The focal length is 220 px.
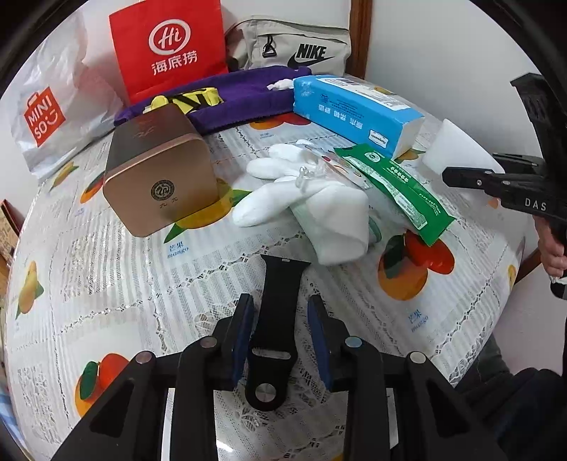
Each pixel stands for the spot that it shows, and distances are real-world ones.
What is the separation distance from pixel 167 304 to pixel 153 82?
45.4cm

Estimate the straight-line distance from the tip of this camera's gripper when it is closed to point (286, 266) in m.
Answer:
0.024

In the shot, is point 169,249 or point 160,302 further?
point 169,249

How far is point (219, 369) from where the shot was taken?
0.065 metres

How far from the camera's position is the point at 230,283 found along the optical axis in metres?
0.132

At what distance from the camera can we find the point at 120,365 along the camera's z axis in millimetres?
95

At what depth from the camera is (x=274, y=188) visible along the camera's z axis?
137 millimetres

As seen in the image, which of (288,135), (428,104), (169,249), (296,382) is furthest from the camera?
(428,104)

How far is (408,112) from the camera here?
18.2cm

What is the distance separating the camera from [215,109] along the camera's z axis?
0.214 meters

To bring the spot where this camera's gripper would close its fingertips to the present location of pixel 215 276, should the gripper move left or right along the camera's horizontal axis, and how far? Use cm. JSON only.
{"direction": "left", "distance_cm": 4.1}

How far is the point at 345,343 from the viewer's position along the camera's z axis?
7.5 cm

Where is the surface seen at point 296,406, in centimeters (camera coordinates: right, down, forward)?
(0.8, 8.3, 9.1)

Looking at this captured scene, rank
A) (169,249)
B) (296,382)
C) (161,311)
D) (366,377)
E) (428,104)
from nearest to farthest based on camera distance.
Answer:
1. (366,377)
2. (296,382)
3. (161,311)
4. (169,249)
5. (428,104)

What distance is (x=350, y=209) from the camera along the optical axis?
0.393ft

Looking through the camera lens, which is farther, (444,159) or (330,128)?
(330,128)

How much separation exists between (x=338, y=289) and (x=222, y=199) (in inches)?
4.59

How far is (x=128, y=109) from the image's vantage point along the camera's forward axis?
259 mm

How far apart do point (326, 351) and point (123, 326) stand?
5.00 inches

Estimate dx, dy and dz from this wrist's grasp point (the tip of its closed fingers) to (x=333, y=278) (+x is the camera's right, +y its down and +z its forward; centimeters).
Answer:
(3.5, -1.4, 0.5)

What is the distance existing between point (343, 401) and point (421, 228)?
0.436ft

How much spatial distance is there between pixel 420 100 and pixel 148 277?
794 millimetres

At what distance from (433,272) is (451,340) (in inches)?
2.16

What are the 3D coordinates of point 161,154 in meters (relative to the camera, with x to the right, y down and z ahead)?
(-0.076, -0.059, 0.117)

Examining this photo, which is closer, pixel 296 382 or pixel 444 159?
pixel 296 382

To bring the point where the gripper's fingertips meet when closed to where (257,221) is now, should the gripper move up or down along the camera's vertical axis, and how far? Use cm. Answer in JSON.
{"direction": "up", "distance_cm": 5.2}

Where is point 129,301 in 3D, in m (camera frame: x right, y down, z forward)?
(-0.103, 0.038, 0.121)
